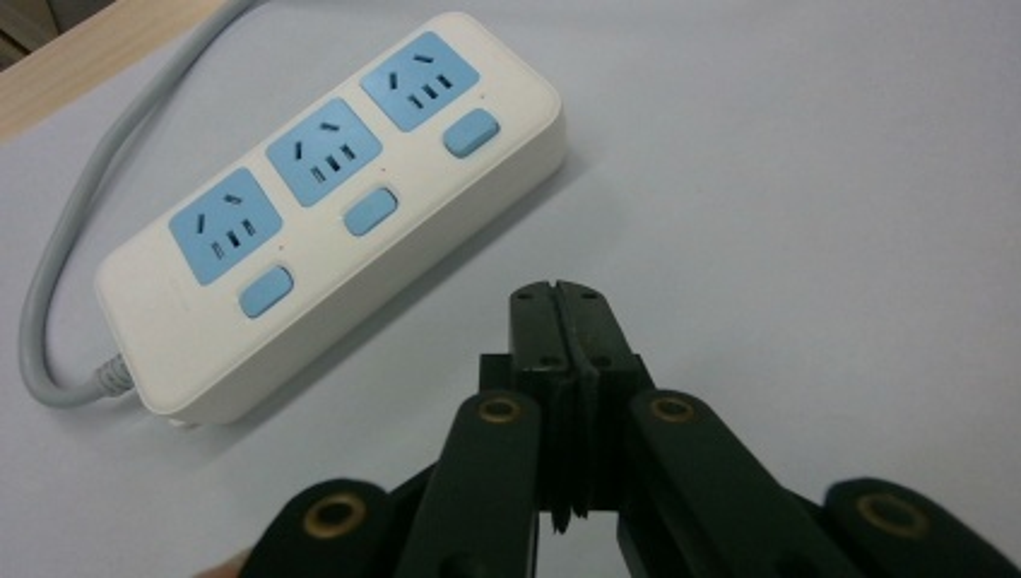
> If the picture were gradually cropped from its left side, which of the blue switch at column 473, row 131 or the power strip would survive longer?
the blue switch
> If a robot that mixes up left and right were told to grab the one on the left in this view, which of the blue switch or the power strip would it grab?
the blue switch
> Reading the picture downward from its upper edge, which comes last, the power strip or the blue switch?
the power strip
